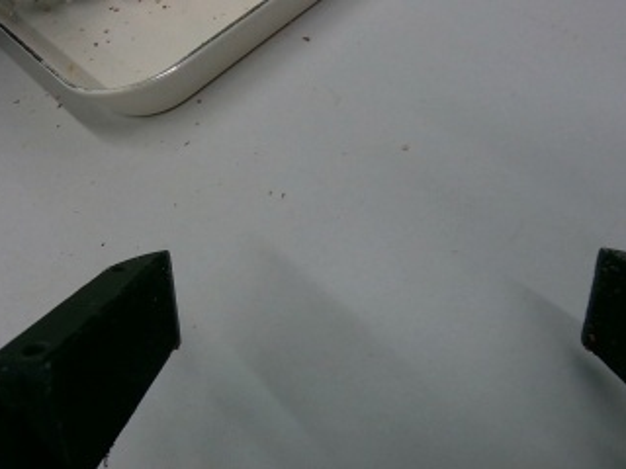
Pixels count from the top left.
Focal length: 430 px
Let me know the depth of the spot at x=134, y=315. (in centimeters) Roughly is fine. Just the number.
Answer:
8
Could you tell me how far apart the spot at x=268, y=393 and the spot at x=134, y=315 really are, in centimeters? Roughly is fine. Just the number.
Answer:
4
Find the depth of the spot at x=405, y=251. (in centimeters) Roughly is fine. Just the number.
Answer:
12
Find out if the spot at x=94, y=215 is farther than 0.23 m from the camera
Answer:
no
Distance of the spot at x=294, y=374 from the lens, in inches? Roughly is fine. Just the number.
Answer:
4
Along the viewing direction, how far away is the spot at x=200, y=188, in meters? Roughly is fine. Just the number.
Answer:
0.14
